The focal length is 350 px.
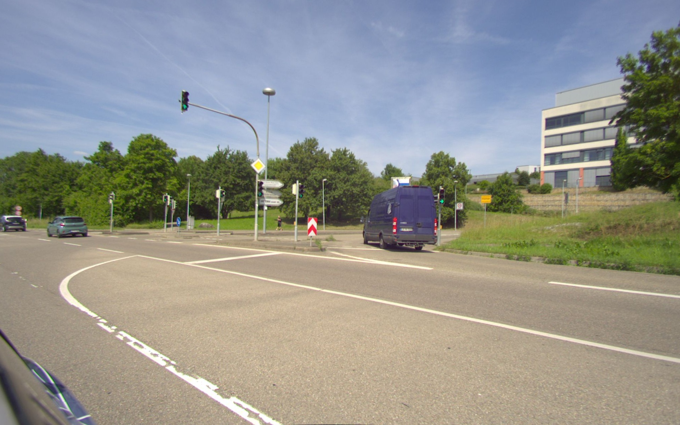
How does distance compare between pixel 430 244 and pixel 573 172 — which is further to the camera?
pixel 573 172

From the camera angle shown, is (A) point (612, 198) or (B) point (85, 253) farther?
(A) point (612, 198)

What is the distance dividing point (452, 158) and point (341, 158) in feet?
51.5

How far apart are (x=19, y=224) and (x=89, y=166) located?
2307cm

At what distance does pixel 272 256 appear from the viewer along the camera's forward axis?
12699 millimetres

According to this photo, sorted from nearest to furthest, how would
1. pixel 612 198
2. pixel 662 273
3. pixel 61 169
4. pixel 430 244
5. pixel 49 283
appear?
pixel 49 283 < pixel 662 273 < pixel 430 244 < pixel 61 169 < pixel 612 198

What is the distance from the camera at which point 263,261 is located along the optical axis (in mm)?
11534

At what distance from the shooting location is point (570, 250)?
1147cm

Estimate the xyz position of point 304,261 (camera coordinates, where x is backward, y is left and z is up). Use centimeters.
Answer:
(-1141, 97, -157)

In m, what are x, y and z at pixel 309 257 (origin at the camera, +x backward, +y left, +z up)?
(-12.48, 0.90, -1.59)

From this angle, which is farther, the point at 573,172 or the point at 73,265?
the point at 573,172

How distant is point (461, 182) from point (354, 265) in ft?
143

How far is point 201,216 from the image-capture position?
217ft

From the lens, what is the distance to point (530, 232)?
22797 mm

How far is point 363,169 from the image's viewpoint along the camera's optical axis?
51260 mm

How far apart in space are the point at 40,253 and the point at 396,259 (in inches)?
585

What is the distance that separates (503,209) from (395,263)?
179 feet

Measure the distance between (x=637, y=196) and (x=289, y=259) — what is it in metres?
74.0

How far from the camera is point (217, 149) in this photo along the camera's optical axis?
63.9 meters

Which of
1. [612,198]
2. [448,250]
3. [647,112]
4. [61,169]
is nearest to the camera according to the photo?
[448,250]

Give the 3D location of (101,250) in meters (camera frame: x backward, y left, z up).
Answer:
(-15.85, 10.48, -1.70)

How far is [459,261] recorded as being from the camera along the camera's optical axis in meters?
11.6

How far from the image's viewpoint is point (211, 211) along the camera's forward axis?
69446 mm
